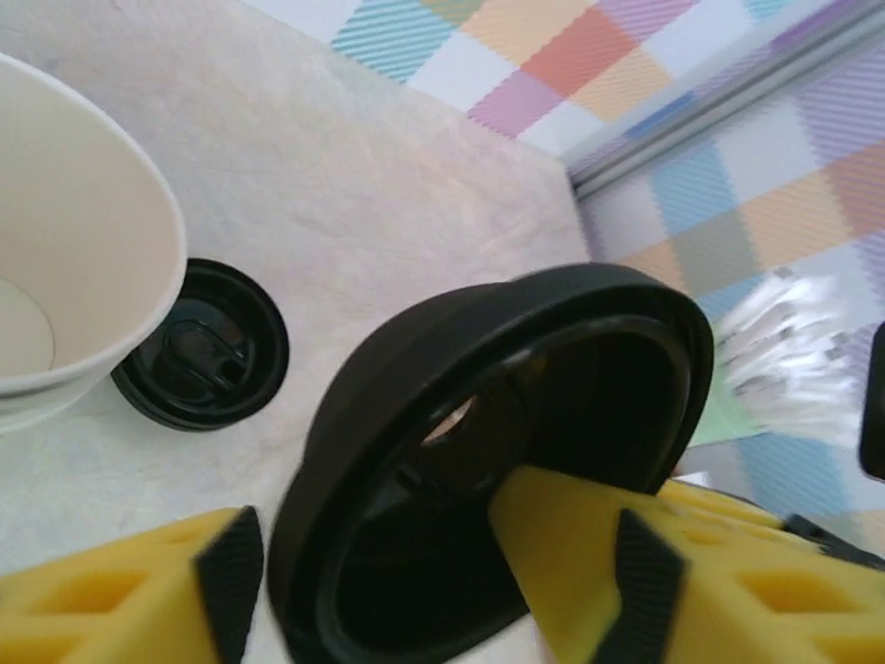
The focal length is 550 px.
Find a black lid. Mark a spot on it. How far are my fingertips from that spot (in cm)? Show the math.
Where the fingertips would meet: pixel (439, 539), depth ≈ 9.3 cm
Black lid: pixel (210, 367), depth ≈ 28.9 cm
Forward = object depth − fingertip depth = 28.9 − 9.3 = 19.6 cm
Right of the fingertips ≈ -12.0 cm
Down from the fingertips ≈ -1.7 cm
Total distance = √(forward² + right² + down²) = √(19.6² + (-12.0)² + (-1.7)²) = 23.0 cm
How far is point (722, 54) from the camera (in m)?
0.583
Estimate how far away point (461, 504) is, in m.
0.125
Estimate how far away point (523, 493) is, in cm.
12.1
